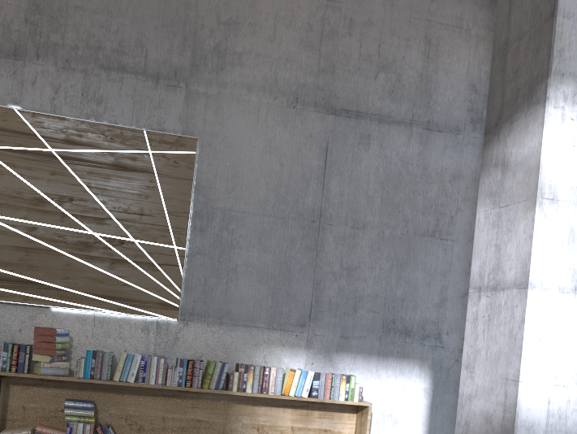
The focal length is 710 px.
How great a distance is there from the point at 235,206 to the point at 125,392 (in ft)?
5.88

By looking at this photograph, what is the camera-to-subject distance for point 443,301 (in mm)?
6369

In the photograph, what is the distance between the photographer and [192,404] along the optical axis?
573 cm

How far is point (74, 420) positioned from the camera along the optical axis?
526 cm

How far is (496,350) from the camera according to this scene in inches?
116

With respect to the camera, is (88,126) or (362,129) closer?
(88,126)

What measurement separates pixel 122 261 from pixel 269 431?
1.88 meters

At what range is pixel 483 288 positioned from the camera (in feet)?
10.3

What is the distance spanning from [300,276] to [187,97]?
5.79 feet

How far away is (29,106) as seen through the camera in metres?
5.76

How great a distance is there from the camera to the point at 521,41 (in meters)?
3.20

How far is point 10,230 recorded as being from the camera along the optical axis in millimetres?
5512

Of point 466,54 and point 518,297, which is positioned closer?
point 518,297

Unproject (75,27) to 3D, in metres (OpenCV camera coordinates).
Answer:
(-1.72, -1.51, 5.93)

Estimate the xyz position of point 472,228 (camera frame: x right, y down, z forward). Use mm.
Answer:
(1661, 114, 6521)

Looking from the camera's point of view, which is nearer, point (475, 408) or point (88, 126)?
point (475, 408)

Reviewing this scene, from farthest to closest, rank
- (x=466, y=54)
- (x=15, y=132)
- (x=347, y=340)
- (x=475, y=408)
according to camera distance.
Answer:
1. (x=466, y=54)
2. (x=347, y=340)
3. (x=15, y=132)
4. (x=475, y=408)

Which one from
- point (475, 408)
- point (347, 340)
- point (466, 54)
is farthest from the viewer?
point (466, 54)

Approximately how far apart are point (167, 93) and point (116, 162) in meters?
0.72

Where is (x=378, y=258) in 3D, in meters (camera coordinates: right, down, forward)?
(0.79, 0.36, 6.28)

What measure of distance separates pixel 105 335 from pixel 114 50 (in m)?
2.31

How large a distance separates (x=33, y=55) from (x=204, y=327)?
8.41ft

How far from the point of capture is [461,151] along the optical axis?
21.6 feet
